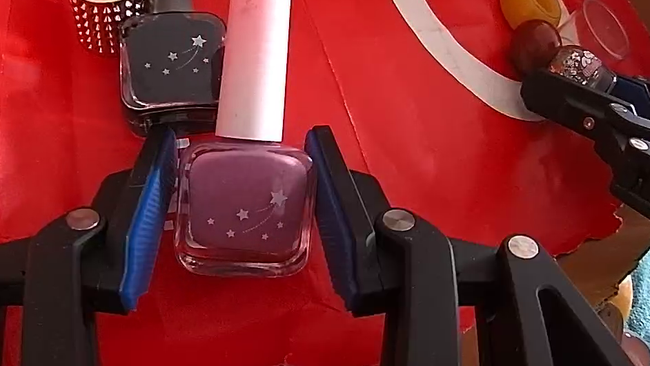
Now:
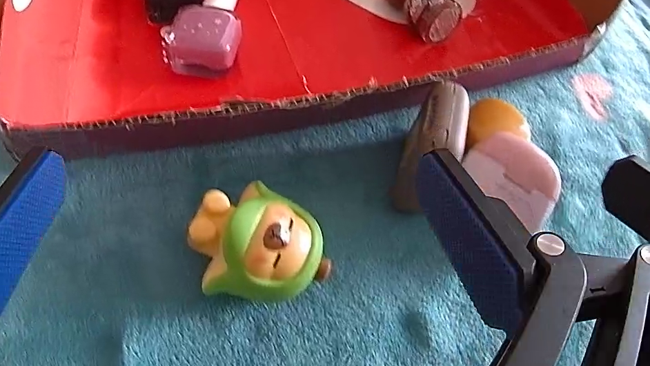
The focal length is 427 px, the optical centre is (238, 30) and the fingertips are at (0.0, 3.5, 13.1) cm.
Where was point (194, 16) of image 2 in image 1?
[222, 168]
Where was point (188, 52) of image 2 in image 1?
[217, 252]
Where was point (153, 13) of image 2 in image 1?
[139, 124]
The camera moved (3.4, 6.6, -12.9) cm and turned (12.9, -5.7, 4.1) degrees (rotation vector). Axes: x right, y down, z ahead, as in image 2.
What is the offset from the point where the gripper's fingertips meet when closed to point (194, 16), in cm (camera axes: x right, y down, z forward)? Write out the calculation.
In image 1: (222, 168)
Lens distortion: small
Without the rotation = (222, 168) rotated by (-12.9, 5.7, -4.1) degrees = (280, 284)
Shift in y = 284 - 16 = 268 px
Pixels from centre = 284 - 30 = 254 px
Depth = (focal length * move down - pixels from centre * move ahead) / shift = (427 * 6.6 - 254 * (-12.9)) / 268 = (2818.2 - (-3276.6)) / 268 = 6094.8 / 268 = 22.7 cm
Right of the camera = (x - centre x) * depth / focal length = (194 - 238) * 22.7 / 427 = -2.3 cm
Down from the camera = (y - centre y) * depth / focal length = (16 - 30) * 22.7 / 427 = -0.7 cm
From the fingertips = (right, down, depth) - fingertips = (-2.3, -0.7, 22.7) - (0.0, 3.5, 13.1) = (-2.3, -4.2, 9.6) cm
Would closing now pinch that exact spot? no
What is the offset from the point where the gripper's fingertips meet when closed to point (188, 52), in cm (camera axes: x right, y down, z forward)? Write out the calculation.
In image 1: (217, 252)
Lens distortion: noticeable, but triangulation still works here
Without the rotation = (217, 252) rotated by (-12.9, 5.7, -4.1) degrees = (282, 393)
Shift in y = 393 - 52 = 341 px
Pixels from centre = 393 - 30 = 363 px
Depth = (focal length * move down - pixels from centre * move ahead) / shift = (427 * 6.6 - 363 * (-12.9)) / 341 = (2818.2 - (-4682.7)) / 341 = 7500.9 / 341 = 22.0 cm
Right of the camera = (x - centre x) * depth / focal length = (188 - 238) * 22.0 / 427 = -2.6 cm
Down from the camera = (y - centre y) * depth / focal length = (52 - 30) * 22.0 / 427 = 1.1 cm
From the fingertips = (right, down, depth) - fingertips = (-2.6, 1.1, 22.0) - (0.0, 3.5, 13.1) = (-2.6, -2.4, 8.9) cm
Would closing now pinch that exact spot? no
